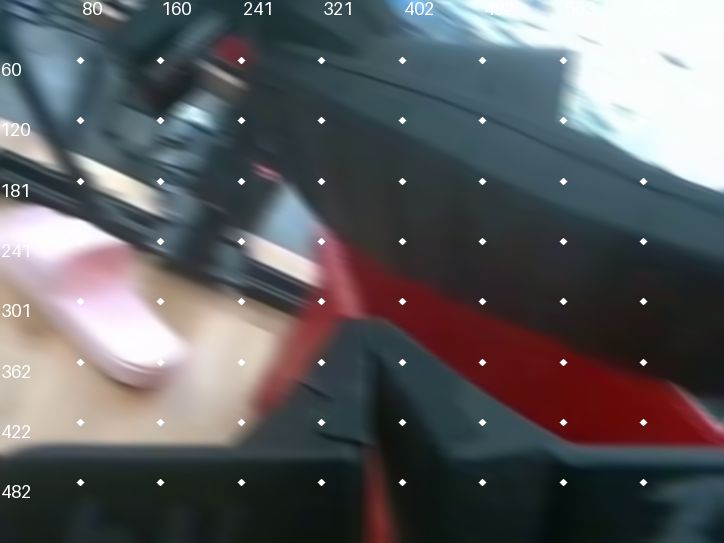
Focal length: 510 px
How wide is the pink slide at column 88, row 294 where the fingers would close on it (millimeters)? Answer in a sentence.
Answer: A grasp on the pink slide at column 88, row 294 requires a jaw opening of about 108 mm.
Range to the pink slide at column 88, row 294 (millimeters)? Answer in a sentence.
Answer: Measured from the camera, the pink slide at column 88, row 294 is 499 mm away.
